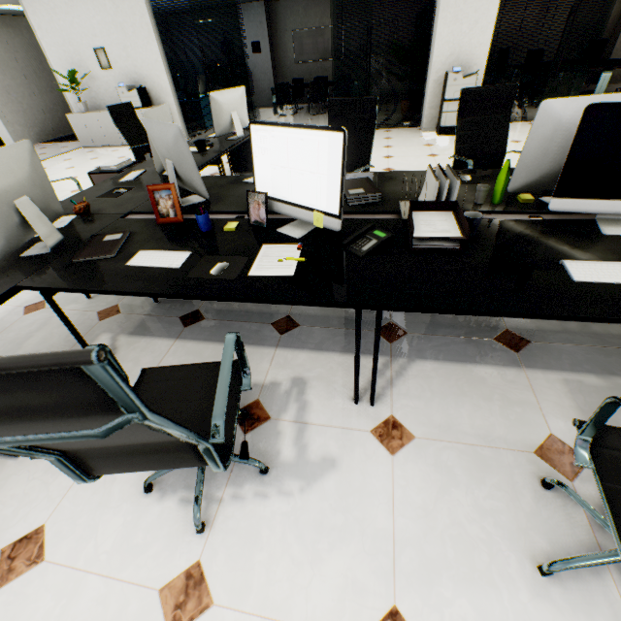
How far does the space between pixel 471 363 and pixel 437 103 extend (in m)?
6.77

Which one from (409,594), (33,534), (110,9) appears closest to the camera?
(409,594)

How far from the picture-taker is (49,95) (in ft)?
32.7

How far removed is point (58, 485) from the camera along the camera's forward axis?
1.50 m

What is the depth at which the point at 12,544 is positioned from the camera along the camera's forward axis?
1320mm

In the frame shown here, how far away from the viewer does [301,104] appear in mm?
12367

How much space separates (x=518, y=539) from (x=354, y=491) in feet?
2.10

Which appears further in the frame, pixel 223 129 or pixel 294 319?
pixel 223 129

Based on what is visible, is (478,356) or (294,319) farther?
(294,319)

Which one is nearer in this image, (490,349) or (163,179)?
(490,349)

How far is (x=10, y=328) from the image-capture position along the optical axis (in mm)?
2492

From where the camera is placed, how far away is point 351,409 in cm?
169

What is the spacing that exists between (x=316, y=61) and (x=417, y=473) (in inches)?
557

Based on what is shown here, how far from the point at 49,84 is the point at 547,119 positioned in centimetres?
1423

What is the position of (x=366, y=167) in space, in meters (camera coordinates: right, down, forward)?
(0.48, -1.24, 2.70)

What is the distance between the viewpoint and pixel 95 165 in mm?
6781

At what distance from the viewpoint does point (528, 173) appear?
5.41 feet

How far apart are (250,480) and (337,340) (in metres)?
1.00

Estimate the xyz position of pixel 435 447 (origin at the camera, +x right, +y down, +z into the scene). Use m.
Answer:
(0.60, 0.66, 1.50)

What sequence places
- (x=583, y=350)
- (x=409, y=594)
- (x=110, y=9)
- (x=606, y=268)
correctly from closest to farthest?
(x=409, y=594), (x=606, y=268), (x=583, y=350), (x=110, y=9)

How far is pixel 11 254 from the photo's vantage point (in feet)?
5.90

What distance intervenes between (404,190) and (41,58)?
1372 cm

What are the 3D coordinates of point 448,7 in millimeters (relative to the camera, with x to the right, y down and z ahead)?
(2486, -5451, 5582)
